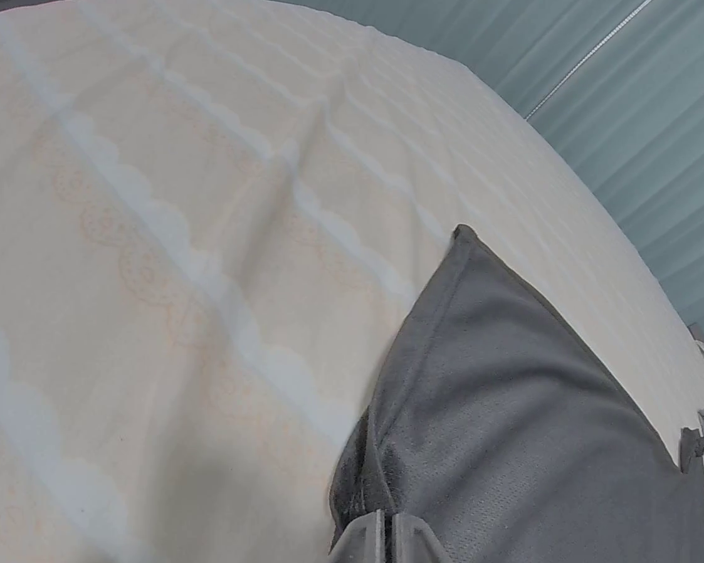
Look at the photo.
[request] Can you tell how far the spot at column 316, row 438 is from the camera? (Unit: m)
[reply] Approximately 0.100 m
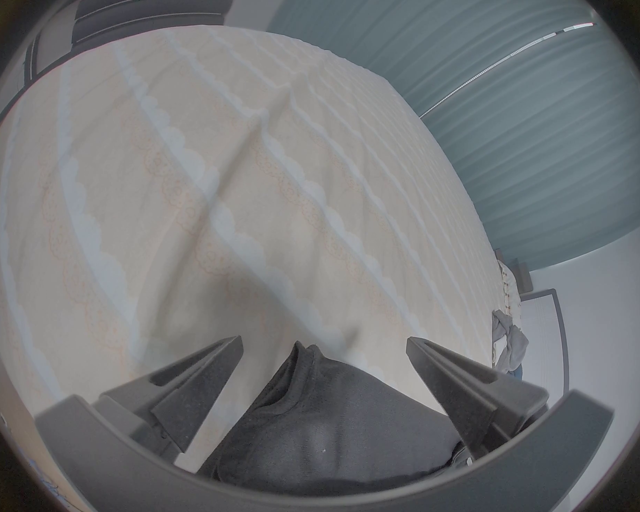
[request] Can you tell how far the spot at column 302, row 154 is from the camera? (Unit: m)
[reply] Approximately 0.156 m
